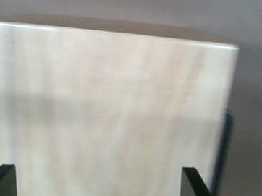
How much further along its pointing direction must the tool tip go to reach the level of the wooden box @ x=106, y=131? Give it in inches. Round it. 6
